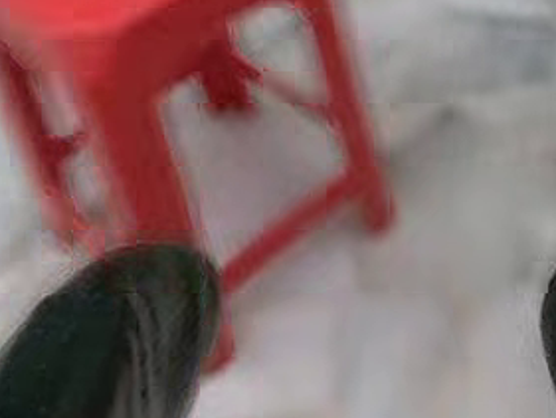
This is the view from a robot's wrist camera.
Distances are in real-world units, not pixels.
dist point (x=30, y=333) to point (x=469, y=199) ... 89.1cm
point (x=503, y=177) range from camera ... 93.8cm
camera distance point (x=270, y=240) minus point (x=153, y=0) ... 21.4cm
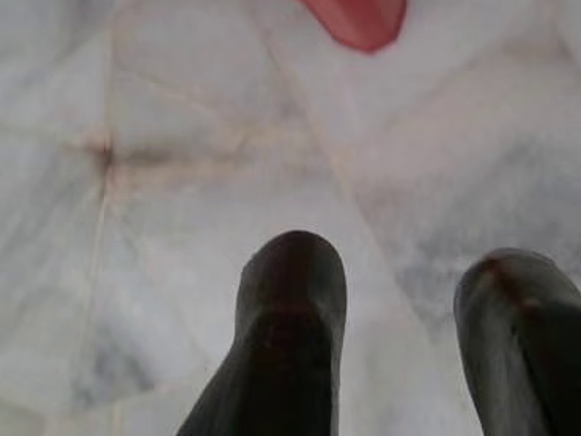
dist point (x=13, y=19) to point (x=405, y=433) ... 62.4cm
point (x=477, y=364) range from camera ... 8.8cm
camera distance point (x=405, y=433) minus point (x=545, y=380) ... 56.2cm
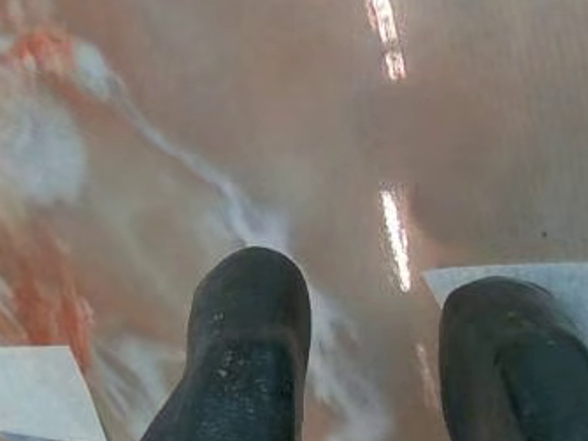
dist point (x=132, y=180) to point (x=58, y=118) ... 2.9cm
point (x=478, y=215) range from camera ... 11.4cm
camera distance point (x=58, y=118) minus point (x=278, y=125) ... 4.6cm
